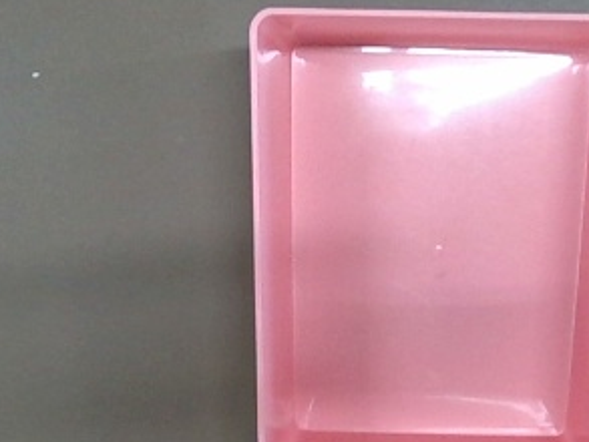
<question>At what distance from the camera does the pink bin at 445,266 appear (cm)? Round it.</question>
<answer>About 59 cm.</answer>
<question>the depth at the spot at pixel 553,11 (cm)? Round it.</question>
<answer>About 55 cm.</answer>
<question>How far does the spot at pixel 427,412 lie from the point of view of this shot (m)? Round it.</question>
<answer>About 0.60 m.</answer>
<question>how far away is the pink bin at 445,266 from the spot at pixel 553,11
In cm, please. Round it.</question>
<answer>About 20 cm.</answer>
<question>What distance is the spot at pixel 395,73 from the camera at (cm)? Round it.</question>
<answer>About 57 cm.</answer>
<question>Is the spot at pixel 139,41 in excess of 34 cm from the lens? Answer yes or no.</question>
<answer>Yes.</answer>
